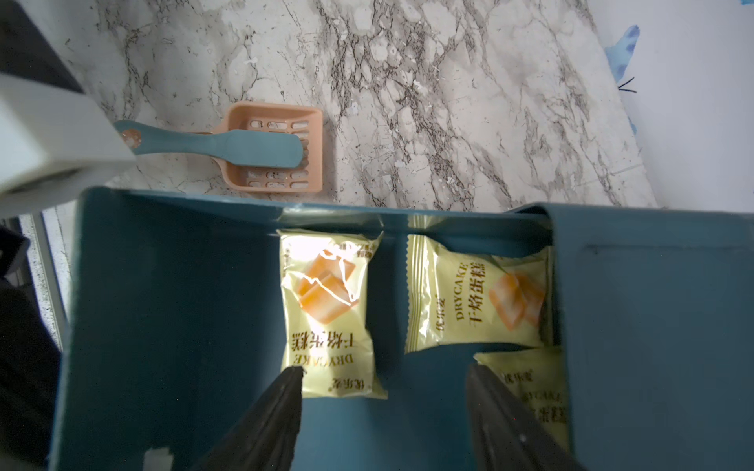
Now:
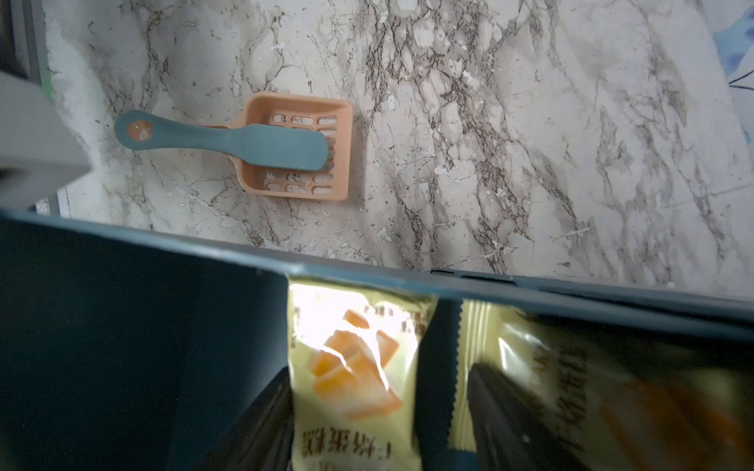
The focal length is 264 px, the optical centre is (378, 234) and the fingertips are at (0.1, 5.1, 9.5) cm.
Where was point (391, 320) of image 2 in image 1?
[350, 251]
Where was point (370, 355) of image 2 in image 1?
[337, 274]
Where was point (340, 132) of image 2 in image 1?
[312, 134]
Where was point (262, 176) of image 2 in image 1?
[244, 175]
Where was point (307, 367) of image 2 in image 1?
[294, 290]
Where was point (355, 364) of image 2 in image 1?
[327, 282]
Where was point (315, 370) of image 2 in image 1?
[299, 291]
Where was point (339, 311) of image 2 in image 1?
[316, 250]
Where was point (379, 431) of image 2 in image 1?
[344, 326]
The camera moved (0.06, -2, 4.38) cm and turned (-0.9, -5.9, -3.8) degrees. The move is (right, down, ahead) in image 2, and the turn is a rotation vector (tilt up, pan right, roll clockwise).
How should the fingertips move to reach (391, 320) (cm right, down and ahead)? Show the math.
In image 1: (350, 251)
Lens distortion: small
Corrected for the turn = (350, 251) rotated by (0.9, 5.9, 3.8) degrees = (376, 246)
Shift in y = 246 - 320 = -74 px
Pixels from centre = 246 - 234 = 12 px
Depth = (focal length · move down - pixels from centre · move ahead) / shift = (264 · (-2) - 12 · 4.38) / (-74) = (-528 - 52.56) / (-74) = -580.56 / (-74) = 7.8 cm
Right of the camera ≈ 0.4 cm
Down from the camera ≈ 2.4 cm
Offset = (right, down, depth) - fingertips = (0.4, 2.4, 7.8) - (0.1, 5.1, 9.5) = (0.3, -2.7, -1.7) cm
Would the fingertips close on that exact spot? no
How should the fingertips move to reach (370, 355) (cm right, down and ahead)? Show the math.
In image 1: (337, 274)
Lens distortion: small
Corrected for the turn = (337, 274) rotated by (0.9, 5.9, 3.8) degrees = (362, 267)
Shift in y = 267 - 355 = -88 px
Pixels from centre = 267 - 234 = 33 px
Depth = (focal length · move down - pixels from centre · move ahead) / shift = (264 · (-2) - 33 · 4.38) / (-88) = (-528 - 144.54) / (-88) = -672.54 / (-88) = 7.6 cm
Right of the camera ≈ -0.3 cm
Down from the camera ≈ 3.3 cm
Offset = (right, down, depth) - fingertips = (-0.3, 3.3, 7.6) - (0.1, 5.1, 9.5) = (-0.4, -1.8, -1.9) cm
Would the fingertips close on that exact spot? no
